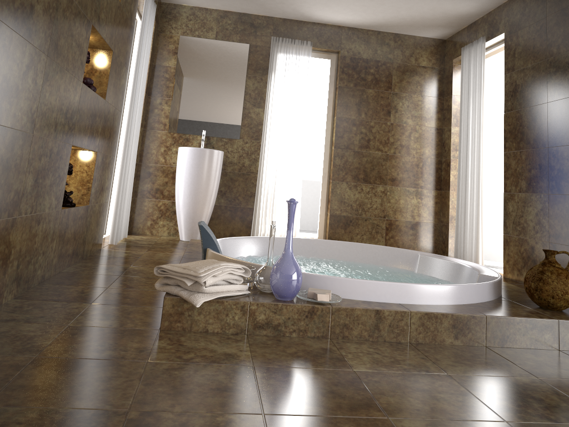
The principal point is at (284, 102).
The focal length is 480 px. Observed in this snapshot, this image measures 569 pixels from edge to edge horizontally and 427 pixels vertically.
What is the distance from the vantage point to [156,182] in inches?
197

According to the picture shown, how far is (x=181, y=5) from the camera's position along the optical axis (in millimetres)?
5361

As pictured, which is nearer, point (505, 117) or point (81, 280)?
point (81, 280)

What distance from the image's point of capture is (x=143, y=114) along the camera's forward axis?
4.98 m

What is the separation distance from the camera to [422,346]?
6.31 ft

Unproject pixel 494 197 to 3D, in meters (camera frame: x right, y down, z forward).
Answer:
(2.23, 1.00, 5.09)

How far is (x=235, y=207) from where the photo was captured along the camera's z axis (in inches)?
200

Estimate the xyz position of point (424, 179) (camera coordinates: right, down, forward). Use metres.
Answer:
(1.58, 0.87, 5.42)

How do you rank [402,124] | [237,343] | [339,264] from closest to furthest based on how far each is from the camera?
1. [237,343]
2. [339,264]
3. [402,124]

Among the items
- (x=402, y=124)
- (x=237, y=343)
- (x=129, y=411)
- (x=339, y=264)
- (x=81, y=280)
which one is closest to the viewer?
(x=129, y=411)

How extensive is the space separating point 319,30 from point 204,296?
407cm

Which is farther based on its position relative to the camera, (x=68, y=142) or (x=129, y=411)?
(x=68, y=142)

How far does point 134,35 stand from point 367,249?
3.16 meters

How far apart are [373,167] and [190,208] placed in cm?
206

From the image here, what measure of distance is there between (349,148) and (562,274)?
3185mm

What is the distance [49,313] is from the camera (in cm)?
193

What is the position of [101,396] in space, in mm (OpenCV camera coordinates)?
(-476, 762, 1248)

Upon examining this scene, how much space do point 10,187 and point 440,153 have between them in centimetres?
458

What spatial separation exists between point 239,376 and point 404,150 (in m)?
4.26

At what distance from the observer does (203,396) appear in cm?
130

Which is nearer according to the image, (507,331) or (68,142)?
(507,331)

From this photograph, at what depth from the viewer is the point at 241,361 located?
5.21 ft

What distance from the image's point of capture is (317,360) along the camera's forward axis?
166cm
